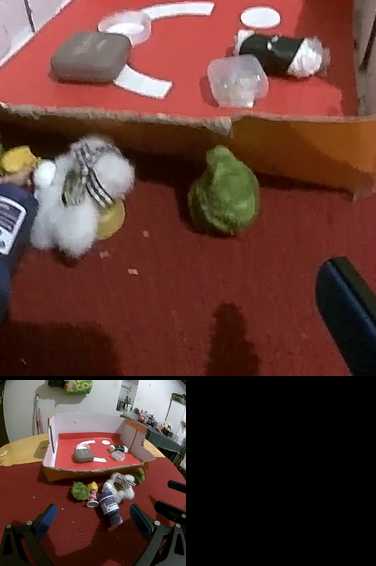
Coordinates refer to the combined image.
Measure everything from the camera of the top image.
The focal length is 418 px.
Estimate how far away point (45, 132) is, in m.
0.24
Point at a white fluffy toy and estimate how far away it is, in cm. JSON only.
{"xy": [82, 199], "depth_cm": 17.1}
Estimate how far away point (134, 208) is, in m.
0.21
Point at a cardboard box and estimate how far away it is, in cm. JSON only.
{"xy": [306, 138], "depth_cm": 16.7}
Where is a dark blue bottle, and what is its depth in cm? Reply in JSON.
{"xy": [2, 219], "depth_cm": 17.7}
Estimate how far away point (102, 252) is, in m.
0.19
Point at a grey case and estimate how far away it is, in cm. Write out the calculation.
Location: (90, 57)
Edge pixels: (52, 54), (127, 59)
Apparent size = sqrt((127 - 52)^2 + (59 - 54)^2) = 75 px
Actual size: about 5.1 cm
Distance from the camera = focal length * actual size / apparent size = 418 * 5.1 / 75 = 28.4 cm
